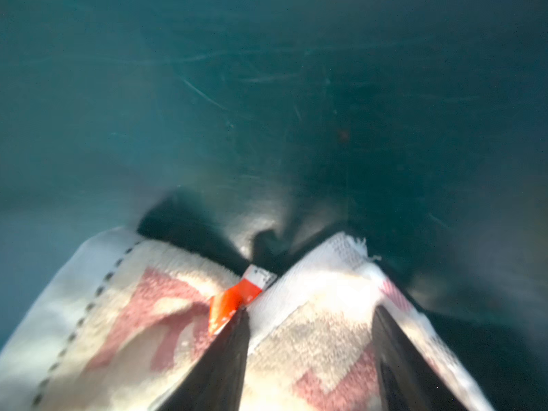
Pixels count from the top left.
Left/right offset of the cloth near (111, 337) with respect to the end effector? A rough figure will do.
Roughly 7 centimetres to the left.
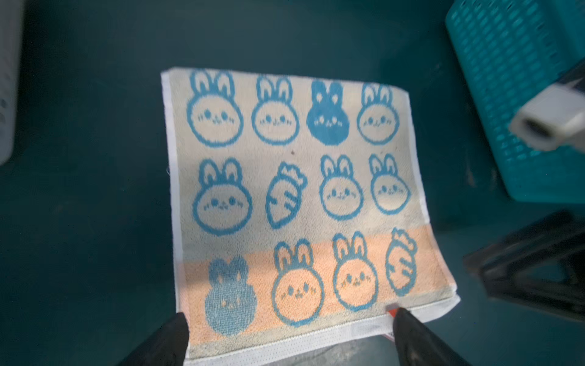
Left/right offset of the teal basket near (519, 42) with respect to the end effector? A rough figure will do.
Roughly 26 centimetres to the right.
